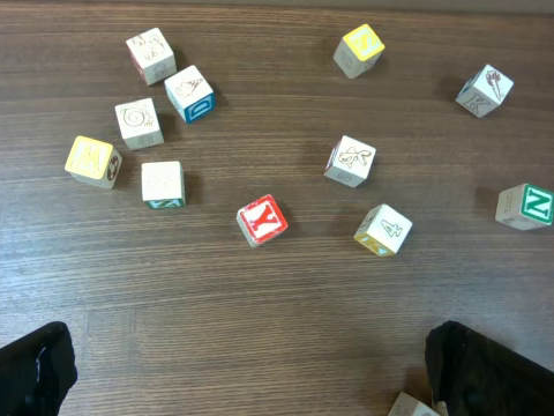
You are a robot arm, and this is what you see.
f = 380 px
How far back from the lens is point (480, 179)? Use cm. That's 36.2 centimetres.
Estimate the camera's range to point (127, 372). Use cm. It's 28.0 centimetres away.
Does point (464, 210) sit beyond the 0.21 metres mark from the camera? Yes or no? Yes
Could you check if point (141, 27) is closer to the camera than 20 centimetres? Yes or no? No
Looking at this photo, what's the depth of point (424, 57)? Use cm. Approximately 38.5 centimetres.
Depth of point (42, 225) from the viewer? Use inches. 11.6 inches or so.
